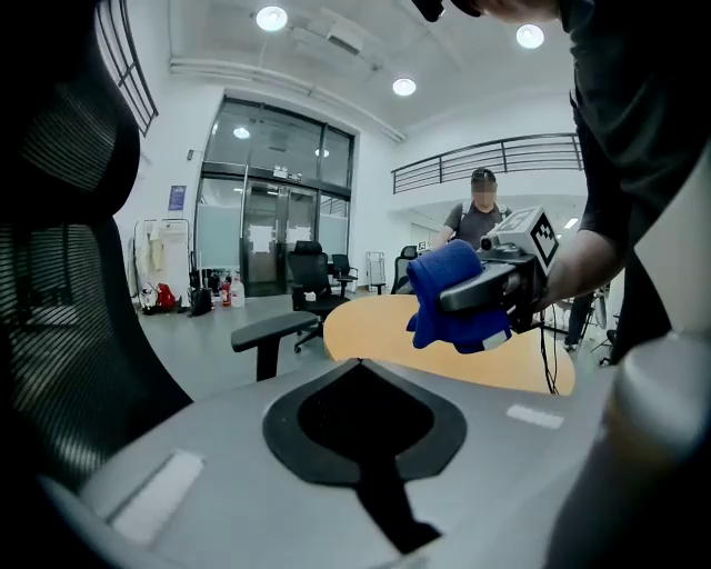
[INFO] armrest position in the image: (272, 328)
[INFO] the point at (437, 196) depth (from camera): 3.42 m
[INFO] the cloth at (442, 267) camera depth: 0.18 m
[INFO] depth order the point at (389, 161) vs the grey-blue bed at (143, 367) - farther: Not in this picture
